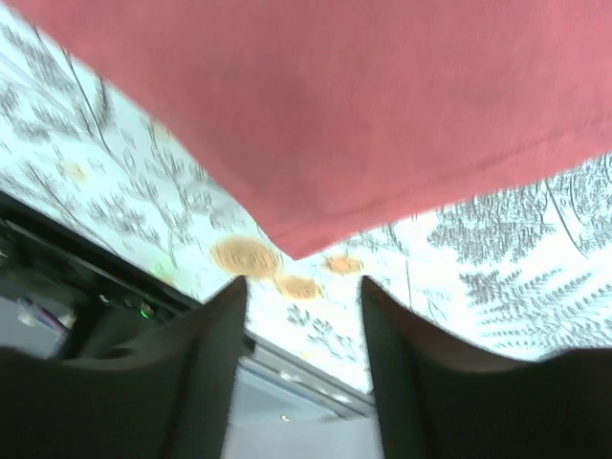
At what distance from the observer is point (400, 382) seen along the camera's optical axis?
8.1 cm

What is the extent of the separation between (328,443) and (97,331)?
0.323 meters

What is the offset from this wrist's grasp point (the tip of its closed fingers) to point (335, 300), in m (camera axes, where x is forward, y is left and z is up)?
(0.094, -0.020, -0.024)

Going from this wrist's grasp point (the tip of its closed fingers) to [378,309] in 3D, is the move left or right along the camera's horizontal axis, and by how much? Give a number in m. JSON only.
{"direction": "right", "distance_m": 0.022}

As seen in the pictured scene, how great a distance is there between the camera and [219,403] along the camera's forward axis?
98 millimetres

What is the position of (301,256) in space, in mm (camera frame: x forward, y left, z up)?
(206, 3, -13)

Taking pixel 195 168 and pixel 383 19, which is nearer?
pixel 383 19

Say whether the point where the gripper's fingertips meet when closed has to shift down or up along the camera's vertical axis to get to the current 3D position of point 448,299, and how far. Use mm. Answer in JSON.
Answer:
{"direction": "down", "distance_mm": 22}

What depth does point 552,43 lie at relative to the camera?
11.3cm

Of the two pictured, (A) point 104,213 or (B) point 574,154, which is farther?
(A) point 104,213

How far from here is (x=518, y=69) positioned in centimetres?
12.0

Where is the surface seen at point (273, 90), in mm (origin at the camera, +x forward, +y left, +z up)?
(133, 12, 51)

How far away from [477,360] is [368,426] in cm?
40.6

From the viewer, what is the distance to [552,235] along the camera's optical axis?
0.584 ft

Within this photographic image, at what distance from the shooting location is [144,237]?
20.8 cm

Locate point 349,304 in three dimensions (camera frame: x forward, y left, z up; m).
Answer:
(0.245, -0.028, -0.046)

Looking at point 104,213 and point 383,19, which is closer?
point 383,19

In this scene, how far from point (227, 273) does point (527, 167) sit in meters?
0.167

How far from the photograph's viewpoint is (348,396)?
1.291 ft

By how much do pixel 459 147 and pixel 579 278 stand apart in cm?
12.2

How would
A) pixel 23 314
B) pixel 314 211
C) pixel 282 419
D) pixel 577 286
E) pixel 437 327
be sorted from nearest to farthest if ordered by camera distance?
pixel 437 327 < pixel 314 211 < pixel 577 286 < pixel 23 314 < pixel 282 419

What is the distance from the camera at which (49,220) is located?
0.683 feet

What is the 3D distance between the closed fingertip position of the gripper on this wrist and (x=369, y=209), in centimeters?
5.1

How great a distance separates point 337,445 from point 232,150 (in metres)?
0.396

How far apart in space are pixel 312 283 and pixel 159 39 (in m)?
0.151

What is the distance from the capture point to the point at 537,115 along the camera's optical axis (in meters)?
0.131

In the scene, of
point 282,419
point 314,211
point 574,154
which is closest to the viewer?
point 574,154
